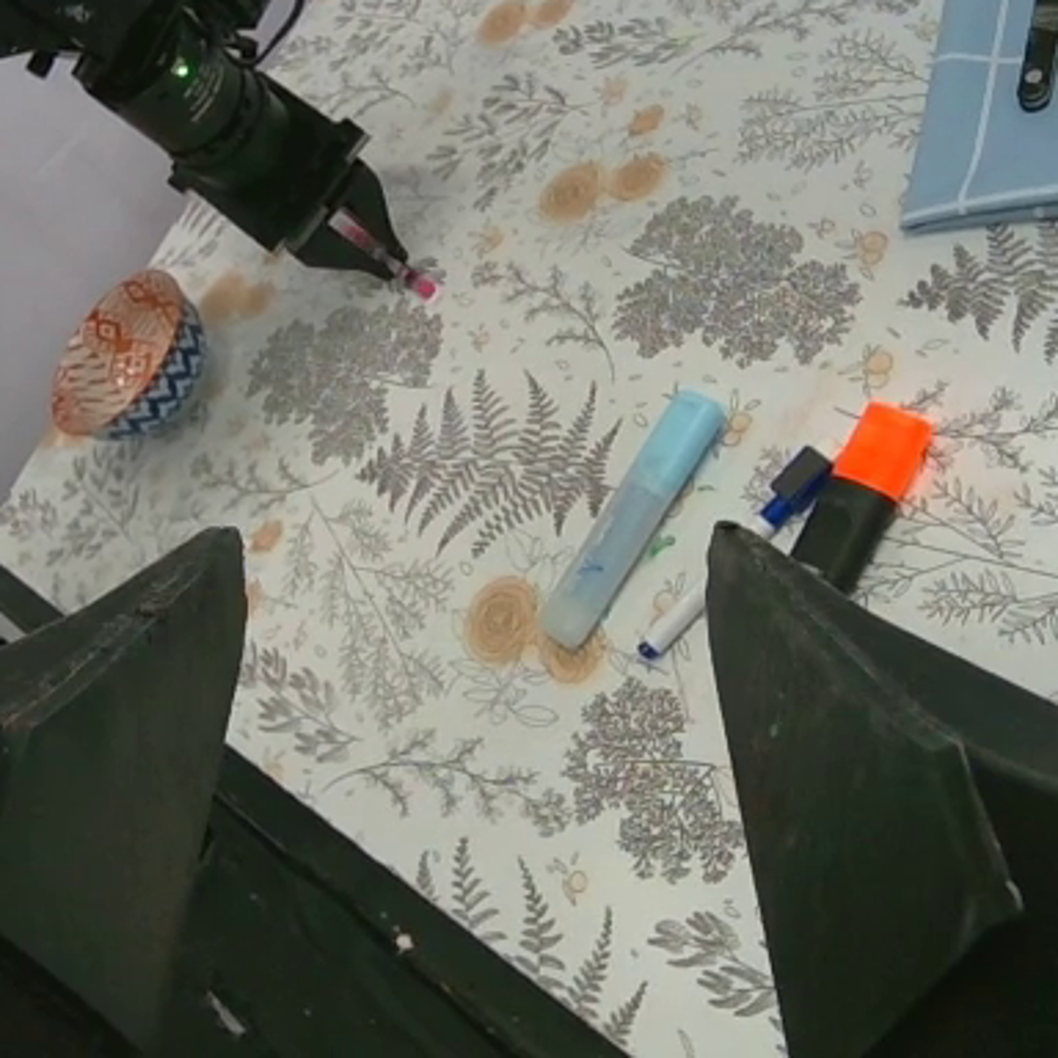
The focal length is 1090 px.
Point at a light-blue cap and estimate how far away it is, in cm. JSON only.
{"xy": [690, 428], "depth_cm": 44.6}
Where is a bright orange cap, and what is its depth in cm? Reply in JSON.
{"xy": [880, 458], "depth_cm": 39.4}
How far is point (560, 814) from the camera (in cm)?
41.9
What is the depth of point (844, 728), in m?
0.092
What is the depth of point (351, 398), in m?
0.610
